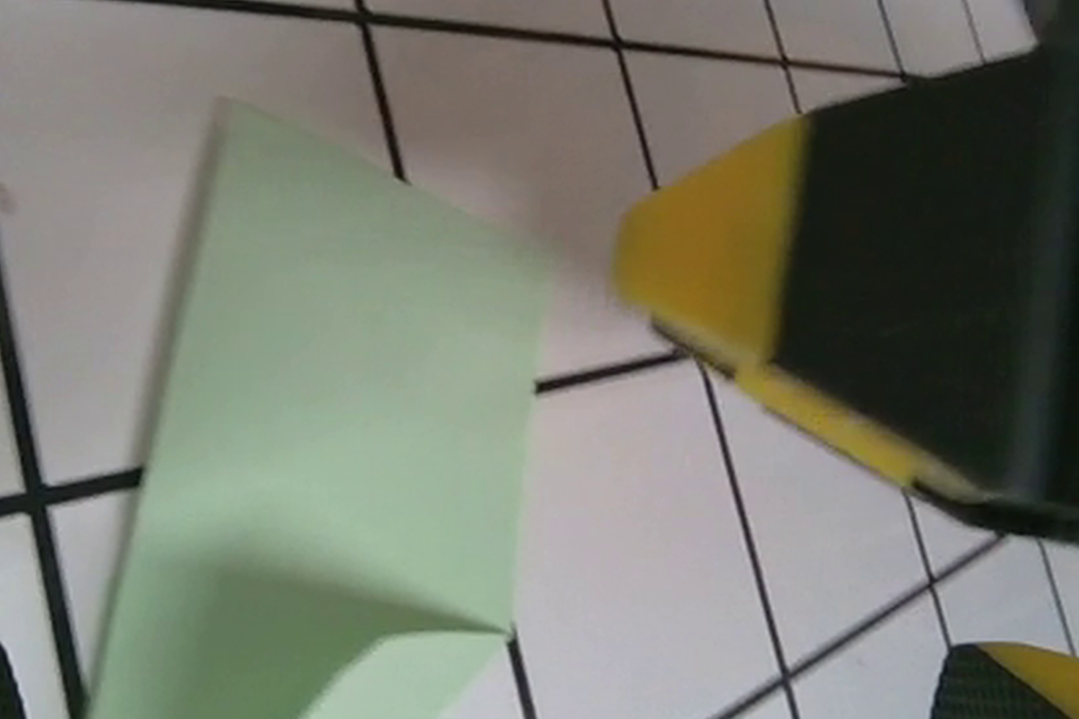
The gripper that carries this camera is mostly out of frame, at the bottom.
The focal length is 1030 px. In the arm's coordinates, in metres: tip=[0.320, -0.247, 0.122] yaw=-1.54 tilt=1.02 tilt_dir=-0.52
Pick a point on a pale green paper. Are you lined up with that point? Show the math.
Pale green paper: at (314, 596)
Going straight down, the gripper lands at: (48, 685)
Offset right in the image ≈ 0.053 m
Offset up in the image ≈ 0.017 m
Image right, in the arm's axes = (cos(yaw), sin(yaw)) = (cos(-1.54), sin(-1.54)) = (0.031, -1.000)
Image up, in the arm's axes = (-sin(yaw), cos(yaw)) = (1.000, 0.031)
Move = offset right · image right + offset up · image up = 0.053 · (0.031, -1.000) + 0.017 · (1.000, 0.031) = (0.019, -0.052) m
Goal = tip + move = (0.320, -0.247) + (0.019, -0.052) = (0.339, -0.299) m
Distance to move = √(0.019² + (-0.052)²) = 0.055 m
Lined up (within 0.02 m)? 0.055 ≥ 0.02, so no
